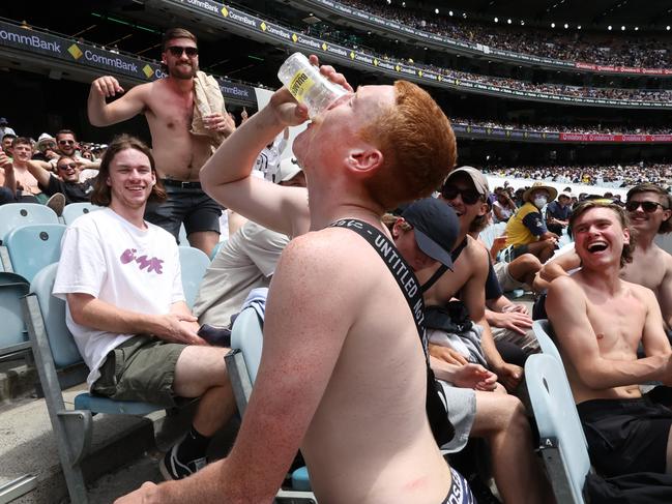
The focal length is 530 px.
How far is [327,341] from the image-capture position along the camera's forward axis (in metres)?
0.83

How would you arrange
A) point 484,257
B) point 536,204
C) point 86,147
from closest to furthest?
point 484,257 < point 536,204 < point 86,147

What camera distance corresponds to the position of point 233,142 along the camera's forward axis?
151 cm

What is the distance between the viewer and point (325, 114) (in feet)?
3.47

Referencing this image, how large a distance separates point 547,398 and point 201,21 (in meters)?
23.9

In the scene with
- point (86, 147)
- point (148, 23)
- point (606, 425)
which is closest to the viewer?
point (606, 425)

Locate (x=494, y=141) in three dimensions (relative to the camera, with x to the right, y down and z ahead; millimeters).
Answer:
(12239, -8560, 41312)

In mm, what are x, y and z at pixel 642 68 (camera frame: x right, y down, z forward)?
(26169, -15648, 45656)

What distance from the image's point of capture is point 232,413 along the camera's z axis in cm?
208

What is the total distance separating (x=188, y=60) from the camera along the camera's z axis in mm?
3510

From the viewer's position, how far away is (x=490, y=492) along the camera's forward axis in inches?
82.5

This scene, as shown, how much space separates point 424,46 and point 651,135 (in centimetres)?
2202

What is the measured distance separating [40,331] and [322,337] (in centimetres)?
166

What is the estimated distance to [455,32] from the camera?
40438 millimetres

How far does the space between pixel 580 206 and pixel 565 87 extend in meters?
46.8

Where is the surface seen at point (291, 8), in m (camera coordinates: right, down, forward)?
(-2.42, -13.21, 29.03)

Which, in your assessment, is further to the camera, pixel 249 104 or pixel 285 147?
pixel 249 104

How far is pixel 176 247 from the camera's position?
2.62 meters

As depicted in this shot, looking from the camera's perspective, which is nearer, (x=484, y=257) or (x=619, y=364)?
(x=619, y=364)

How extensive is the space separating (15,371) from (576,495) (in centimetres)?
266

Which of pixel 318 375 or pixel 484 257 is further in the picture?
pixel 484 257

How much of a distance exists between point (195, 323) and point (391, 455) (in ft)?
5.03

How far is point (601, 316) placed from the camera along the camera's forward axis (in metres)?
2.21
